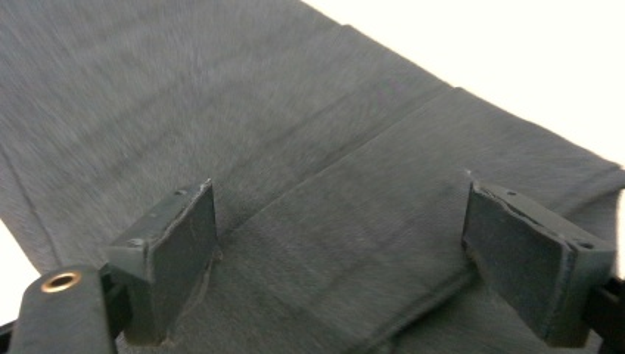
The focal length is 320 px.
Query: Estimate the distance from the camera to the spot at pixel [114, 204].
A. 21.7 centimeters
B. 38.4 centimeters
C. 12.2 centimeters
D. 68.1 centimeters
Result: C.
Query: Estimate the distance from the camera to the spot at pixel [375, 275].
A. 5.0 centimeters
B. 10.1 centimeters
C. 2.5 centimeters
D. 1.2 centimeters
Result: B.
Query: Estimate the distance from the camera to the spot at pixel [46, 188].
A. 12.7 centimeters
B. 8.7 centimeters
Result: A.
